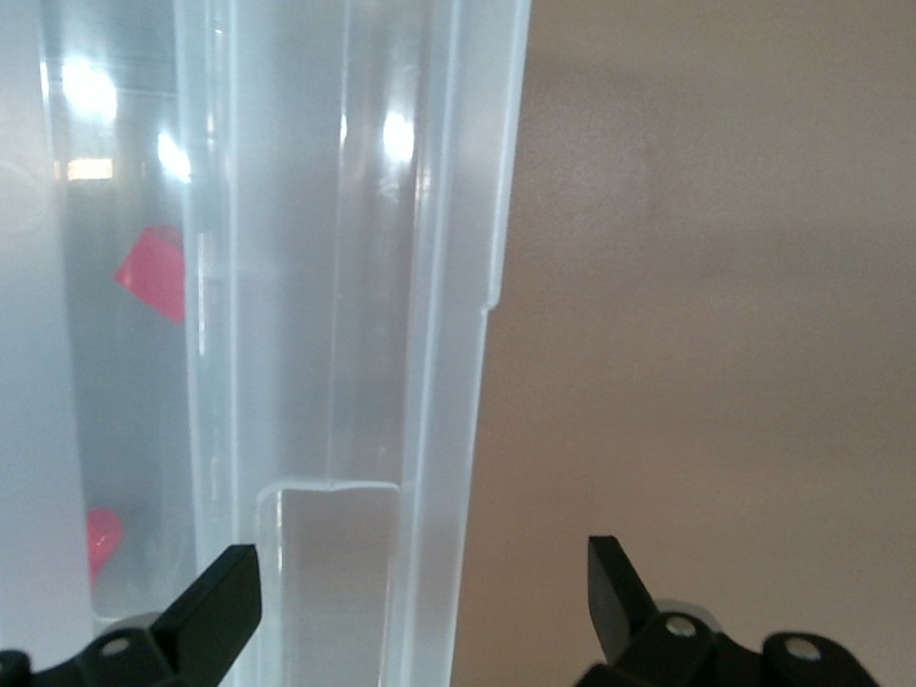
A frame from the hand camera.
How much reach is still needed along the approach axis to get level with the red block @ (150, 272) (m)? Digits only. 0.133
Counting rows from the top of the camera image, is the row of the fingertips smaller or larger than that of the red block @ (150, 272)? larger
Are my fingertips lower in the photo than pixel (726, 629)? no
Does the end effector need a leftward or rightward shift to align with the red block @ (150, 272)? left
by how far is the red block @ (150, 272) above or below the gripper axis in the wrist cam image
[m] up by 0.083
